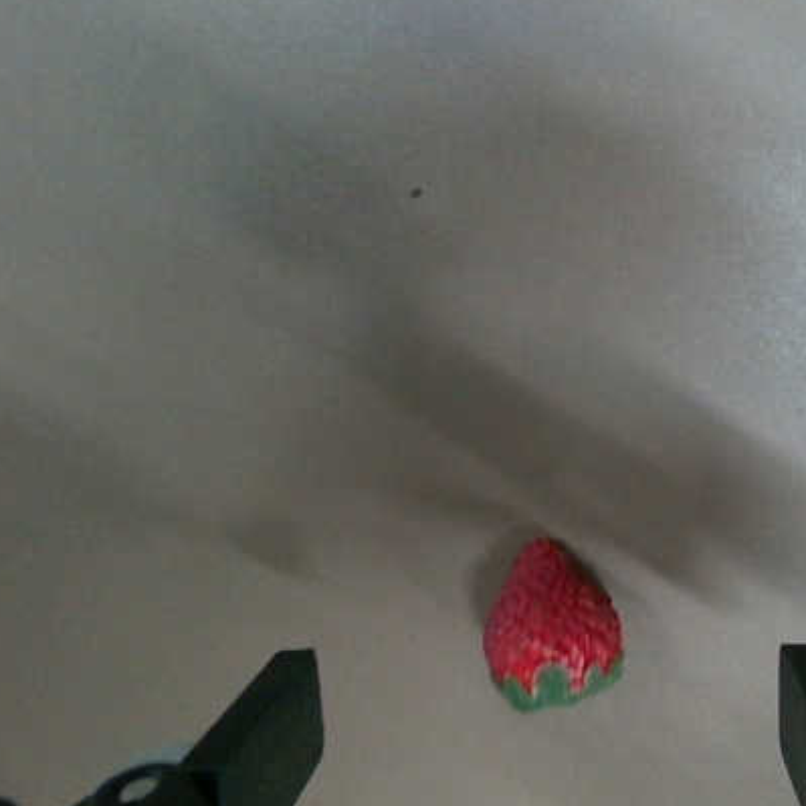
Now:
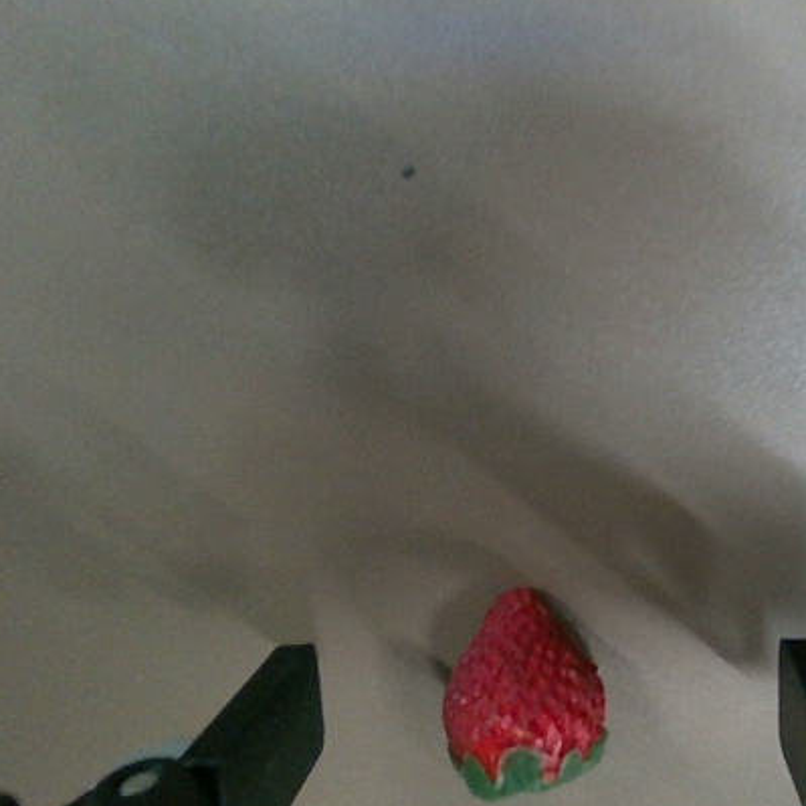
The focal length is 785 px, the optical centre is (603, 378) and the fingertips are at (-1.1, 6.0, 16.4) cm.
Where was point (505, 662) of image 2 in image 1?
[532, 597]
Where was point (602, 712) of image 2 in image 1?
[618, 635]
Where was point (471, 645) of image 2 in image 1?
[503, 586]
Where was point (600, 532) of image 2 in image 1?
[606, 490]
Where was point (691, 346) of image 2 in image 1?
[667, 319]
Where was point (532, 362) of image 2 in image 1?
[533, 344]
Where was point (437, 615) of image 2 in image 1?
[471, 565]
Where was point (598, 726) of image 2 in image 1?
[615, 646]
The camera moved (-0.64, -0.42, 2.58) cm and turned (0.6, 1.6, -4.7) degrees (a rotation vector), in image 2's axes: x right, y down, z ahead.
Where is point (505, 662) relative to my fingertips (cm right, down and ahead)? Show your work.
Same point in image 1: (532, 597)
Lens distortion: small
With the camera's turn undone = (532, 597) rotated by (-0.6, -1.6, 4.7) degrees = (491, 599)
Disparity in y = 599 - 662 = -63 px
Pixels from centre = 599 - 378 = 221 px
Depth = (focal length * move down - pixels from centre * move ahead) / disparity = (785 * (-0.42) - 221 * 2.58) / (-63) = (-329.7 - 570.18) / (-63) = -899.88 / (-63) = 14.3 cm
Right of the camera = (x - centre x) * depth / focal length = (505 - 603) * 14.3 / 785 = -1.8 cm
Down from the camera = (y - centre y) * depth / focal length = (662 - 378) * 14.3 / 785 = 5.2 cm
From the fingertips = (right, down, depth) - fingertips = (-1.8, 5.2, 14.3) - (-1.1, 6.0, 16.4) = (-0.7, -0.8, -2.1) cm
If I closed now, would that point be between the fingertips? maybe
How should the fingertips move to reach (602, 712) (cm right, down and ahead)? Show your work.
Same point in image 1: (618, 635)
Lens distortion: small
With the camera's turn undone = (618, 635) rotated by (-0.6, -1.6, 4.7) degrees = (575, 644)
Disparity in y = 644 - 712 = -68 px
Pixels from centre = 644 - 378 = 266 px
Depth = (focal length * move down - pixels from centre * move ahead) / disparity = (785 * (-0.42) - 266 * 2.58) / (-68) = (-329.7 - 686.28) / (-68) = -1015.98 / (-68) = 14.9 cm
Right of the camera = (x - centre x) * depth / focal length = (602 - 603) * 14.9 / 785 = 0.0 cm
Down from the camera = (y - centre y) * depth / focal length = (712 - 378) * 14.9 / 785 = 6.3 cm
From the fingertips = (right, down, depth) - fingertips = (0.0, 6.3, 14.9) - (-1.1, 6.0, 16.4) = (1.1, 0.3, -1.5) cm
If I closed now, would that point be between the fingertips? yes
